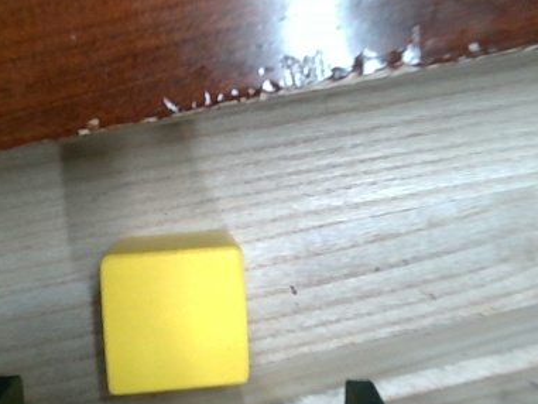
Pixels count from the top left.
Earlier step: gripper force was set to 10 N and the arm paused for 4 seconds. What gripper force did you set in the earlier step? The gripper force was set to 10 N.
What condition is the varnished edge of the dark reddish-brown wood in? Chipped and worn
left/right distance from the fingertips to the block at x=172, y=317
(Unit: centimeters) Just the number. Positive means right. -0.7
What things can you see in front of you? A block, a wooden edge, a wood-grain surface, gripper tips
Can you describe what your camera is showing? A yellow block sits on a pale wood-grain surface beside a glossy reddish-brown piece of wood with a chipped edge, with dark gripper tips at the bottom.
